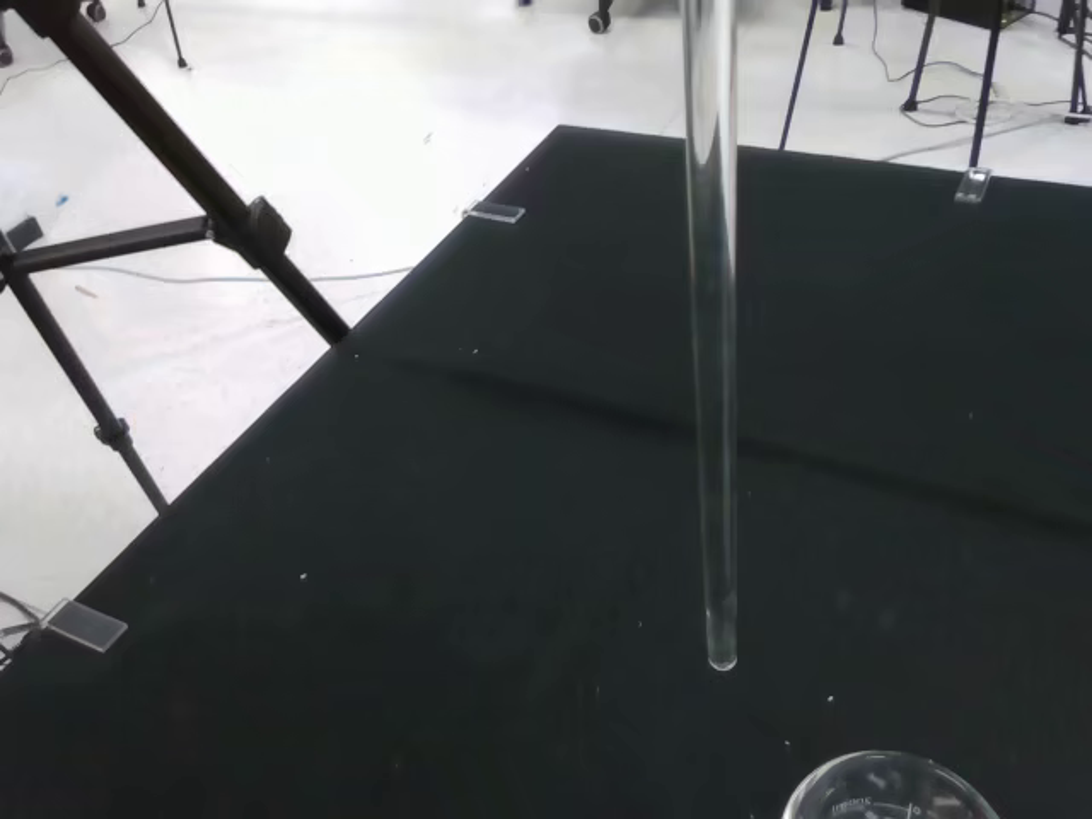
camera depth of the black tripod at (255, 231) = 26.0 inches
